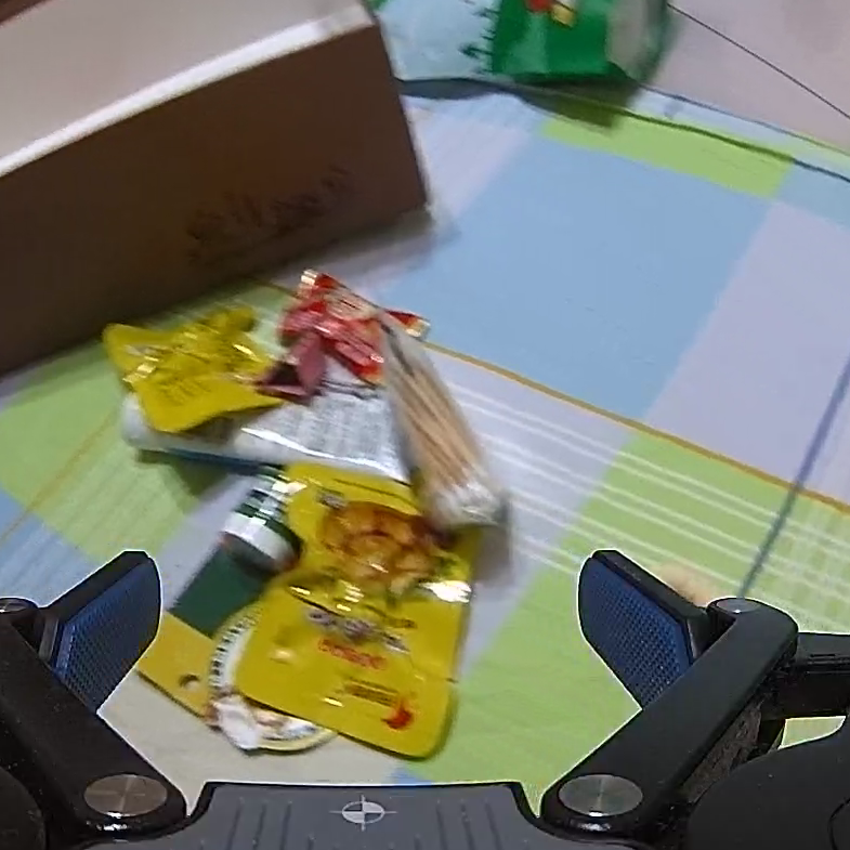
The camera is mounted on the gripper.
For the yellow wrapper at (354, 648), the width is 3 inches.
